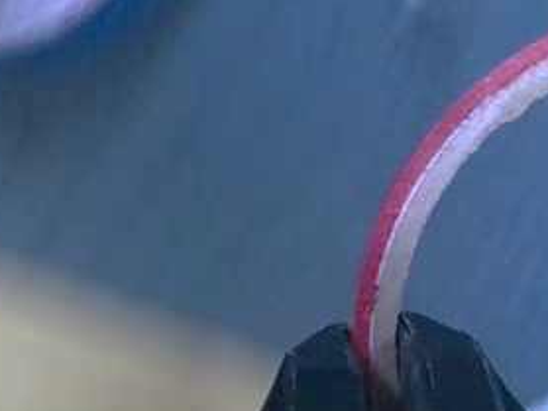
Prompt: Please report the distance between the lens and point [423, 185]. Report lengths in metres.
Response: 0.087

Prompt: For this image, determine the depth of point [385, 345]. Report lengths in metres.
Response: 0.087

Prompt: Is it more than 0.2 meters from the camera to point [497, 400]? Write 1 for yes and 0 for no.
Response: 0

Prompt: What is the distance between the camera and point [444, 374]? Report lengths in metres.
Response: 0.077

